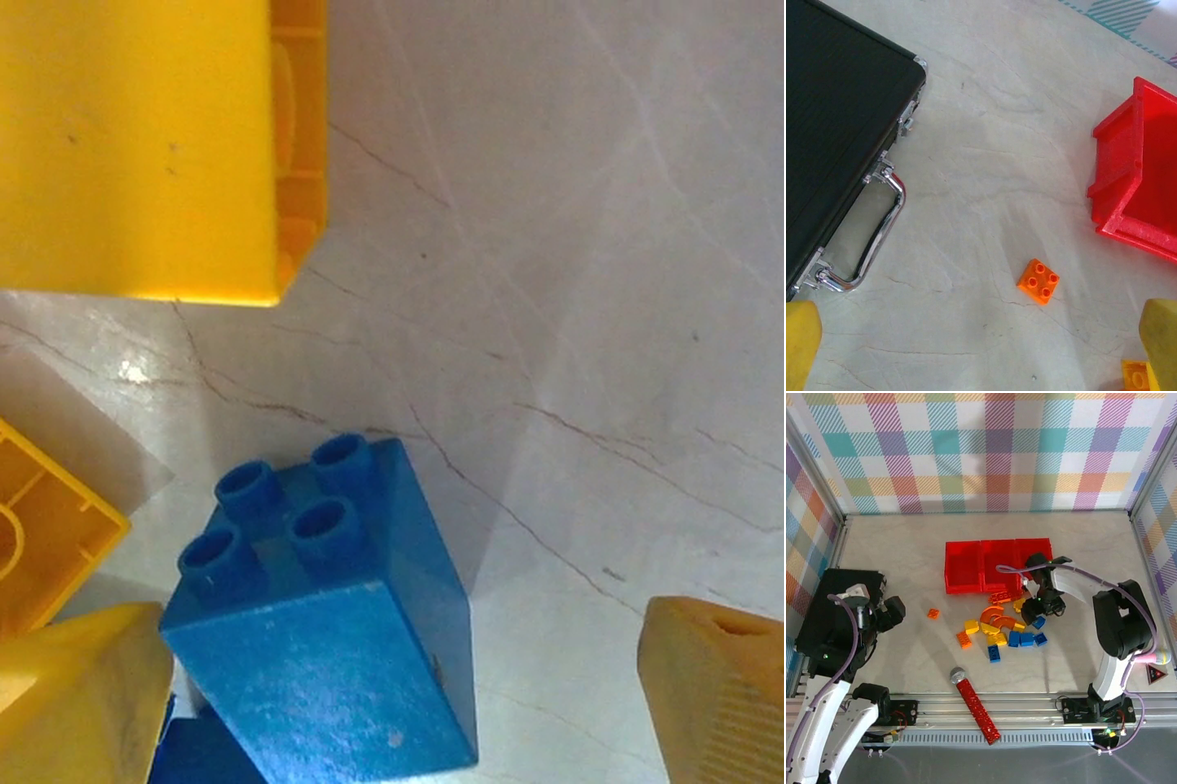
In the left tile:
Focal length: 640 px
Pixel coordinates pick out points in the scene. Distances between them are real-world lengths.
- straight-line distance pixel <474, 37> to pixel <78, 669>: 86 mm
- spatial distance the blue brick at pixel <320, 639> to the yellow brick at pixel <76, 147>: 60 mm
- pixel <78, 669> camera distance: 70 mm
- pixel <98, 407> range from camera: 104 mm
